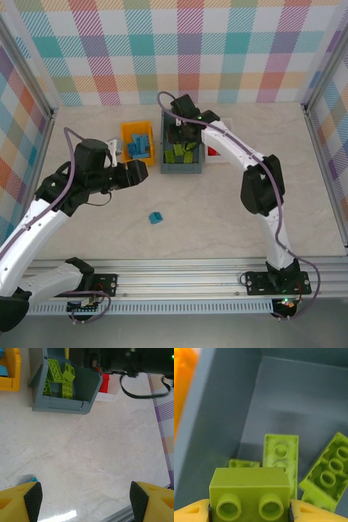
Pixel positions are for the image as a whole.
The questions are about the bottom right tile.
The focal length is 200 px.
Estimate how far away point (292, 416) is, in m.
0.221
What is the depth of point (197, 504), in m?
0.084
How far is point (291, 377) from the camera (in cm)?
22.6
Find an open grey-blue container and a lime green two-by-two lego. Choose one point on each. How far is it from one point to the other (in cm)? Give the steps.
Open grey-blue container: at (219, 410), depth ≈ 15.3 cm
Lime green two-by-two lego: at (249, 508), depth ≈ 8.0 cm
Gap across the image ≈ 5.4 cm
Depth gap = 15.3 - 8.0 = 7.3 cm
Distance = √(gap across the image² + depth gap²) = √(5.4² + 7.3²) = 9.1 cm
